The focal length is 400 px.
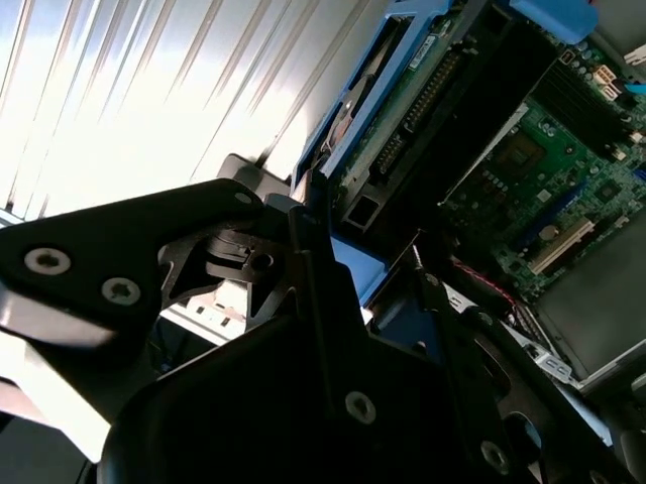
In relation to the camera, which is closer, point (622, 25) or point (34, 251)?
point (34, 251)

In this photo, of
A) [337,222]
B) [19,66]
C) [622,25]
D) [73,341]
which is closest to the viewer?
[73,341]

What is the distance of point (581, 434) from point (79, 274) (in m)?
0.113

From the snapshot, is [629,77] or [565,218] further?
[565,218]

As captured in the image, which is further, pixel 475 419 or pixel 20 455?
pixel 20 455

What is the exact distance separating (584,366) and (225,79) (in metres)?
0.476

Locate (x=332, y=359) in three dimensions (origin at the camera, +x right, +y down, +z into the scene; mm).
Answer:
(2, 22, 73)

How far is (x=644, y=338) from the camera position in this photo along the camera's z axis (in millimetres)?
367

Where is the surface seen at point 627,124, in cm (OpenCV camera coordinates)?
(31.4, -11.9, 40.5)

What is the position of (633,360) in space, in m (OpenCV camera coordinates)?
(0.282, 0.109, 0.357)

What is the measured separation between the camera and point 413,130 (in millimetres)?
121

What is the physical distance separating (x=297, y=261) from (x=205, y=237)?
24mm

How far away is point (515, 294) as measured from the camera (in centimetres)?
36.1

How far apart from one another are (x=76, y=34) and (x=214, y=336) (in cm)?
41.2

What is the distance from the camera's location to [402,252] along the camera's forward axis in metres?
0.135

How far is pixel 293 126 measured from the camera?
44.0 cm

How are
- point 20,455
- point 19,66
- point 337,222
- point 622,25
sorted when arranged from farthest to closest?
point 20,455
point 19,66
point 622,25
point 337,222

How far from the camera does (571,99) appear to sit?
1.297 ft

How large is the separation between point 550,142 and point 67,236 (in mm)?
464

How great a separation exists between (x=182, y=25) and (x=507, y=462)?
449 millimetres

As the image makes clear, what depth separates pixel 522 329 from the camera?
369mm

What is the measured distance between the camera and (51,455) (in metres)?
1.012

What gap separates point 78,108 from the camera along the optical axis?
44.1 centimetres
